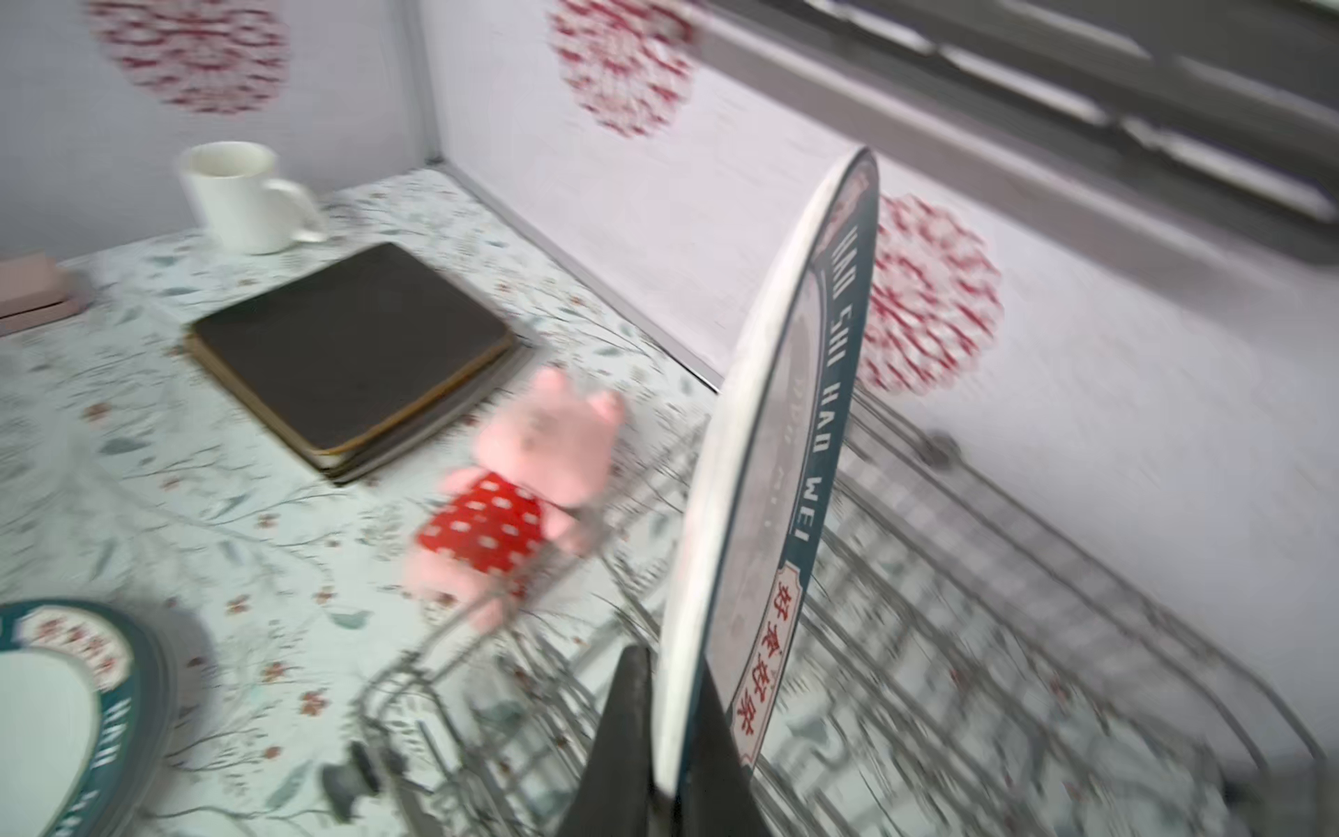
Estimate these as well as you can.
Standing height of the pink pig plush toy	0.09m
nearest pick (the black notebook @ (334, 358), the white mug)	The black notebook
